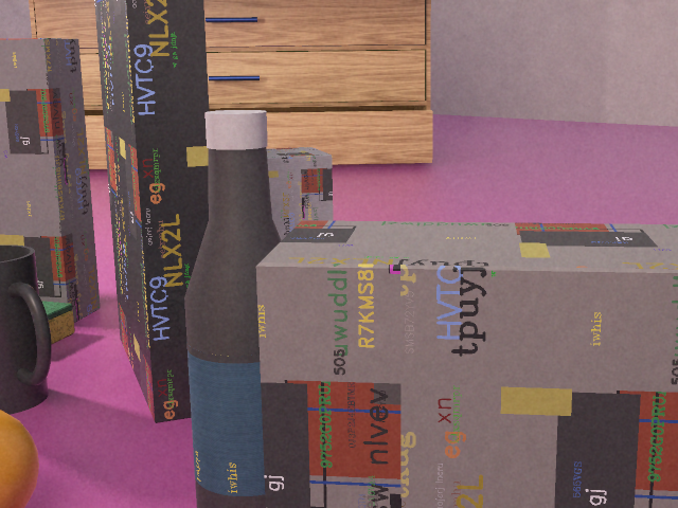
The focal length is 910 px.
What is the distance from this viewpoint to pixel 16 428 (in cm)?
51.1

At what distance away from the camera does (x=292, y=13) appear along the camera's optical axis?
6.679 feet

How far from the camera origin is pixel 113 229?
0.808m

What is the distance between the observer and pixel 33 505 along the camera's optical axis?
544 mm

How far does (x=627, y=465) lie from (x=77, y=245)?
754 mm

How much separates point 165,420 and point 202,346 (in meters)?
0.226

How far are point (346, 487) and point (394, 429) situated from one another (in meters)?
0.021

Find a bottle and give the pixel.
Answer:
(230, 314)

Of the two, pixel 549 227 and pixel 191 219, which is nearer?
pixel 549 227

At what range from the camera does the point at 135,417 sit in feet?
2.195

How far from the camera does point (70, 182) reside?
88.4cm

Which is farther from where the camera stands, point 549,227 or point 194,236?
point 194,236

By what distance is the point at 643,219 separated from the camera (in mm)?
1366

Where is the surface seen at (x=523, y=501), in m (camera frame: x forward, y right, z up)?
(0.232, 0.047, -0.063)

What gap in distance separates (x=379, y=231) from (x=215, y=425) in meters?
0.228

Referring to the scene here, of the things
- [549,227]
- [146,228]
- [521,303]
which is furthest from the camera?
[146,228]

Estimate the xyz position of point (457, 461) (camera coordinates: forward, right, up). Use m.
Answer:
(0.232, 0.030, -0.053)

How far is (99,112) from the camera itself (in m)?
2.333
